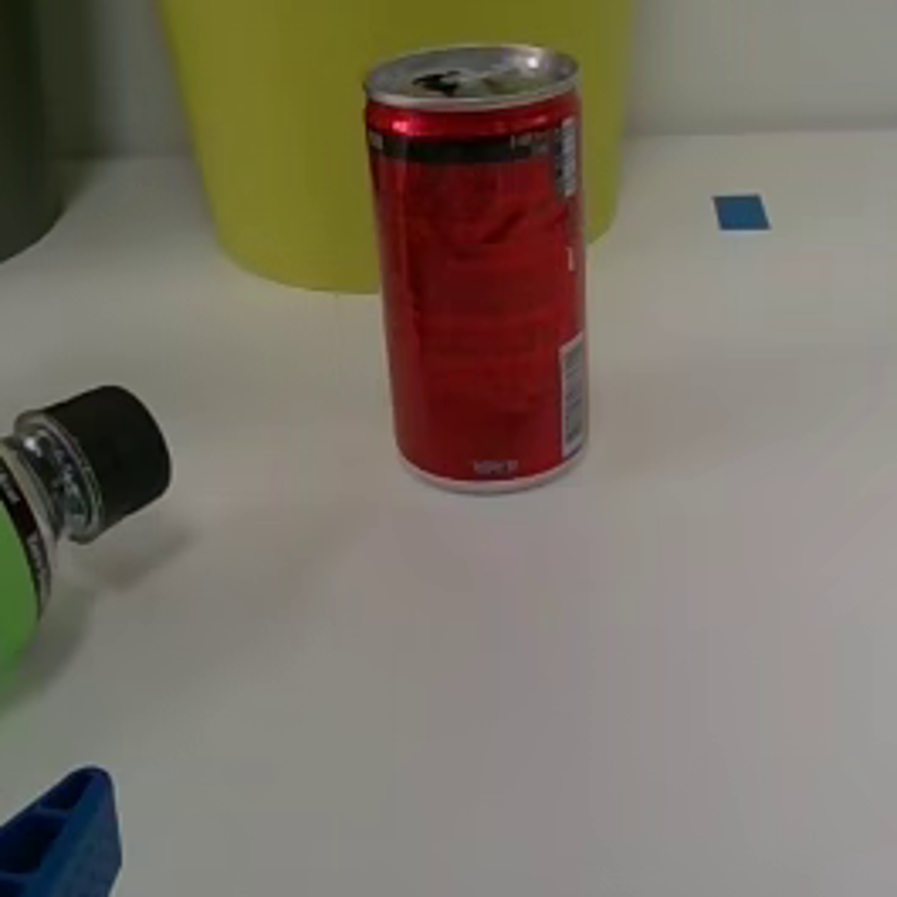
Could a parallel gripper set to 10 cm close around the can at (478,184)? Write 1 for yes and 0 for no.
1
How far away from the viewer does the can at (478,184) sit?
About 30.1 cm
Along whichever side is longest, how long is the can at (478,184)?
About 11.2 cm
